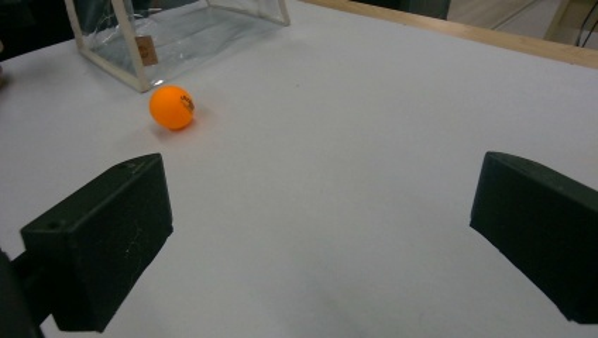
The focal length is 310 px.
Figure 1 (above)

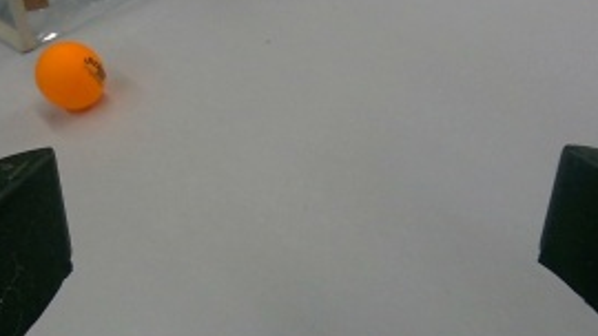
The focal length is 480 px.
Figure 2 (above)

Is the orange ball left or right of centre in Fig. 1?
left

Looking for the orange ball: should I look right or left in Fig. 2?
left

